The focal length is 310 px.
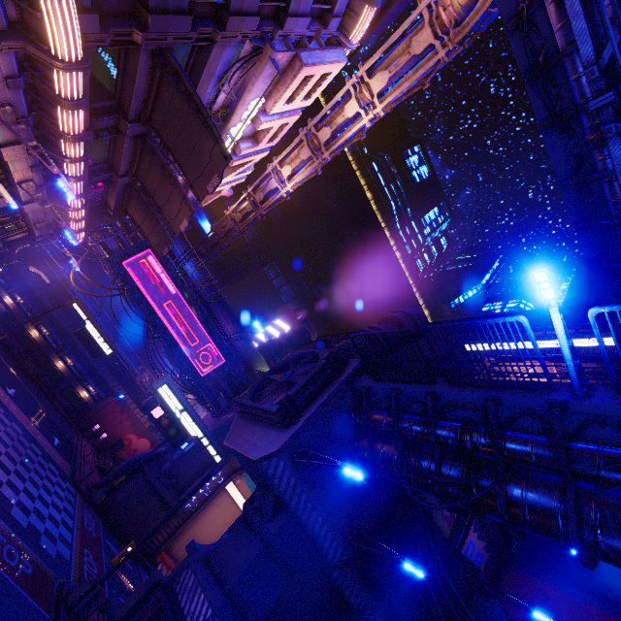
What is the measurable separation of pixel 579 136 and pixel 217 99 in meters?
15.0

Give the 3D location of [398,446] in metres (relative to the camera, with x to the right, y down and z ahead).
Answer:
(3.24, 5.03, 11.46)

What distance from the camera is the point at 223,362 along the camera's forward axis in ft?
99.7

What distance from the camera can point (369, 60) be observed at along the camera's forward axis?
17.0 m

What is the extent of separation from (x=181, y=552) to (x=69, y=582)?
674 inches

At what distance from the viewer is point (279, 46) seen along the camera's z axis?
47.7ft

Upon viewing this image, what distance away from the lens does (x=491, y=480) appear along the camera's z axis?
353 inches

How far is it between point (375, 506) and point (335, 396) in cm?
520

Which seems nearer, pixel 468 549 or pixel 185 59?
pixel 185 59

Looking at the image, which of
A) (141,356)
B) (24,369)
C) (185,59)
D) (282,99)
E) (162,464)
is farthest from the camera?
(141,356)

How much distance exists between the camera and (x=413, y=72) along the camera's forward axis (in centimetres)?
1634

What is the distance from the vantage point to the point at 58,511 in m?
17.2

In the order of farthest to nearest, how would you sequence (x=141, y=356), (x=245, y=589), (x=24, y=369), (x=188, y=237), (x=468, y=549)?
(x=188, y=237) → (x=141, y=356) → (x=24, y=369) → (x=468, y=549) → (x=245, y=589)

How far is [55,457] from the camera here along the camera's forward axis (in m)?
23.8

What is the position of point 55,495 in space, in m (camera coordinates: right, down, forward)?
(-15.14, 10.99, 18.45)

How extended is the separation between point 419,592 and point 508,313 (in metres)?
38.3

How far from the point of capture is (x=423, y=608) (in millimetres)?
14945

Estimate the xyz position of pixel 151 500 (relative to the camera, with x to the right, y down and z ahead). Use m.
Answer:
(-12.96, 15.49, 25.36)

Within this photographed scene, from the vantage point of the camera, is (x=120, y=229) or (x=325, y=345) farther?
(x=325, y=345)

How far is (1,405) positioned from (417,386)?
89.0ft

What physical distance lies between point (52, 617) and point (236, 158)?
23.0 meters

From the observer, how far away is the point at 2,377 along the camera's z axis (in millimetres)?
26219

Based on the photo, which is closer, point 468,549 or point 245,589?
point 245,589
